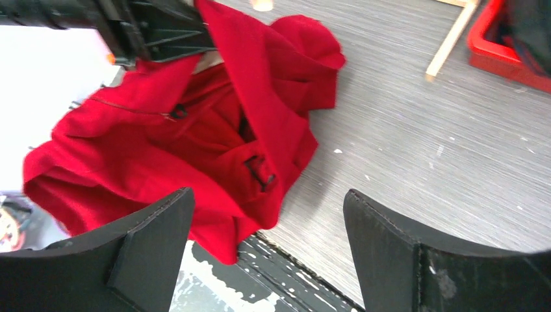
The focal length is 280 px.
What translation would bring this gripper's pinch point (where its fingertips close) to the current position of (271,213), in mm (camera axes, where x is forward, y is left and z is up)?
(217, -1, -53)

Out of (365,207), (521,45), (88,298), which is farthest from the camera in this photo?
(521,45)

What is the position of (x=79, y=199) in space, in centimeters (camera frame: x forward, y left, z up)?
(26.4, 18.3, -3.8)

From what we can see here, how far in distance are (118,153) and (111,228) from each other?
0.190 metres

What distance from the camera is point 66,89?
0.719 m

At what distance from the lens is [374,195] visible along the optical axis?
449 millimetres

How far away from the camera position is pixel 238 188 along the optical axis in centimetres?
36.6

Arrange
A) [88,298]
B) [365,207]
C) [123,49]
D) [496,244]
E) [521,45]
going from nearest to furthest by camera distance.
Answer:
[88,298]
[365,207]
[123,49]
[521,45]
[496,244]

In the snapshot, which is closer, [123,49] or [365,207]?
[365,207]

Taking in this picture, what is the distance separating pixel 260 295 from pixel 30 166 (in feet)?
1.259

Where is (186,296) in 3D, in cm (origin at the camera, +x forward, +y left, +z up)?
(52.9, 16.3, -26.1)

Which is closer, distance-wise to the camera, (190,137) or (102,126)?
(102,126)

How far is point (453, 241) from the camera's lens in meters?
0.077

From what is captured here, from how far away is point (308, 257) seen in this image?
0.468 meters

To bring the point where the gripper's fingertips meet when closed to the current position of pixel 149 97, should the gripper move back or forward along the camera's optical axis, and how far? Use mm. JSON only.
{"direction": "forward", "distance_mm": 92}

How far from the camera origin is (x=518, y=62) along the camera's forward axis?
1.132 feet

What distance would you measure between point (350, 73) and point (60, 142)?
0.433 metres

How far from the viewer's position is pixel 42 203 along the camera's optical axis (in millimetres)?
263

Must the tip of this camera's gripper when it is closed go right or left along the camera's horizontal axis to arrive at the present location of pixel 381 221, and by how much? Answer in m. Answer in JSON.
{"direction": "right", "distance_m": 0.041}

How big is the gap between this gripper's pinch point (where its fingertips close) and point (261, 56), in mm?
153

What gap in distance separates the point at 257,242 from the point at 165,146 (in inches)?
10.51

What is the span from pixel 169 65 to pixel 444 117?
404 mm

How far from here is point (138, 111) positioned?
0.241 meters

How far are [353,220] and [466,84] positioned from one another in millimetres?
421

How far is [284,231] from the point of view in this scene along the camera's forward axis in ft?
1.603

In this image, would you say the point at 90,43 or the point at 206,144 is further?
the point at 90,43

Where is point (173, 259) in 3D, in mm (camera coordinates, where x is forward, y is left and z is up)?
(120, 42, -43)
